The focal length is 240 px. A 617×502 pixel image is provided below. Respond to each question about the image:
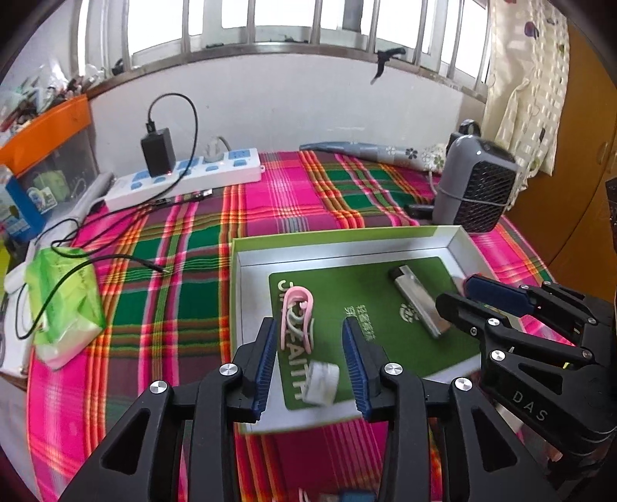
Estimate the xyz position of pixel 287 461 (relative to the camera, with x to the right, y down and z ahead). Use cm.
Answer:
(-1.2, 12.6, 11.1)

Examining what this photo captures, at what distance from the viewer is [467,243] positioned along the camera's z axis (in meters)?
0.214

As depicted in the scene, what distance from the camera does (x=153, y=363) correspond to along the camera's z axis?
14.5cm

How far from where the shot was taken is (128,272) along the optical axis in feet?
0.654

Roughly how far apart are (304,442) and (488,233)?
365mm

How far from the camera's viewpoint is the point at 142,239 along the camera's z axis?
0.763 feet

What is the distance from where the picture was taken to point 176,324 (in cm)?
16.9

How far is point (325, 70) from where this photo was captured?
393 millimetres

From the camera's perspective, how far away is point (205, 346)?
161 millimetres

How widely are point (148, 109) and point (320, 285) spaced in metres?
0.512

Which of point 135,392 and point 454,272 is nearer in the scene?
point 135,392

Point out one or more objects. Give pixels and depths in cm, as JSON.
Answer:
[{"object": "plaid-covered worktop", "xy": [162, 294], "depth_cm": 18.7}, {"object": "power strip", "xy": [185, 182], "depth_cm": 28.5}]

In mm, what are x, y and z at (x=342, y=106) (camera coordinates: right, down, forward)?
(84, -365, 466)

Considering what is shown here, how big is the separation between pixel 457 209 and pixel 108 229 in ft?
1.464

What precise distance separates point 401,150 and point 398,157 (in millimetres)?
15

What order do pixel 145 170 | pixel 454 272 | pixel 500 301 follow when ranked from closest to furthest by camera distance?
pixel 500 301, pixel 454 272, pixel 145 170

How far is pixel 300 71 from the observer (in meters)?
0.386

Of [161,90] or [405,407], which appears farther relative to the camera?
[161,90]
